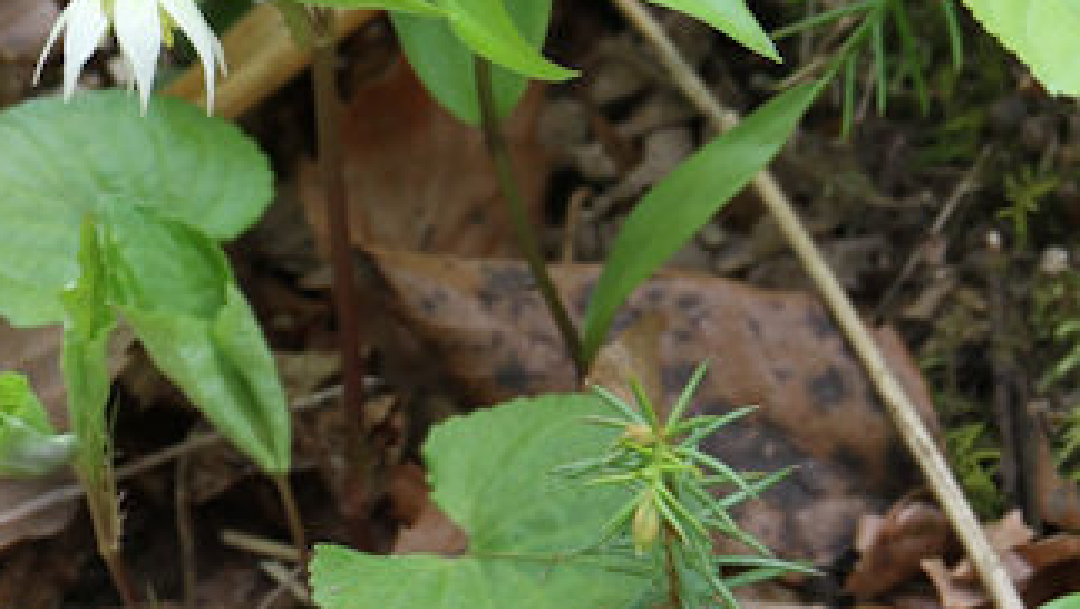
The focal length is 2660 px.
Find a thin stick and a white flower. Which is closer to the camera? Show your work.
Thin stick: at (523, 215), depth ≈ 38.9 cm
White flower: at (135, 25), depth ≈ 34.3 cm
Comparison: 34.3 < 38.9
Closer to the camera: white flower
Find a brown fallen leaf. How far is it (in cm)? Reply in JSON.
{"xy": [697, 329], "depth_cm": 41.2}
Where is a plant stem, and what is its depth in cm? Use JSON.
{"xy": [339, 266], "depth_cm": 39.8}
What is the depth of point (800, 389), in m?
0.405
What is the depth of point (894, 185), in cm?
43.2
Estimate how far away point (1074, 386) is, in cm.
40.4
